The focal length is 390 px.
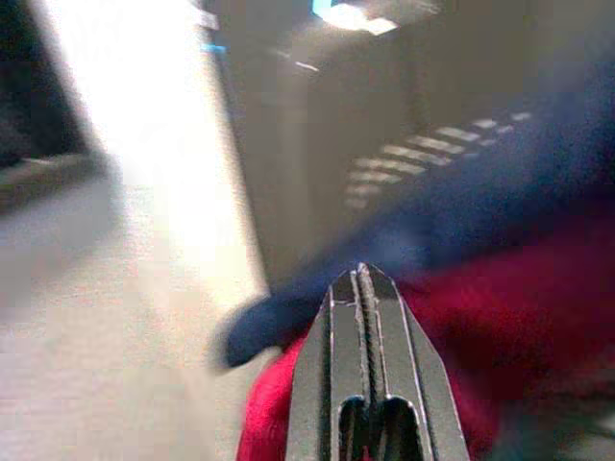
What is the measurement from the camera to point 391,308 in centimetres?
8.4

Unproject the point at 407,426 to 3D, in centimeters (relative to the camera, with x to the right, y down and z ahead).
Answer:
(1.7, 3.4, 6.7)

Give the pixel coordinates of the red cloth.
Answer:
(510, 327)

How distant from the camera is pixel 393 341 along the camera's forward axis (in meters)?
0.08

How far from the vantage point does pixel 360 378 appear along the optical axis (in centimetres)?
7.2

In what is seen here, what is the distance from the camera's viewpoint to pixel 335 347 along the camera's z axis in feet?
0.25

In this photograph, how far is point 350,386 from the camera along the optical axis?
0.232 ft

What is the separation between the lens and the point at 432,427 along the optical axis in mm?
64

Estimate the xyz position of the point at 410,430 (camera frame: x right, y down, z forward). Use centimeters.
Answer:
(1.7, 3.5, 6.7)

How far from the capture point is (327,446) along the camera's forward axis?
63 millimetres

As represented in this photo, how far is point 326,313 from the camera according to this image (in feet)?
0.28
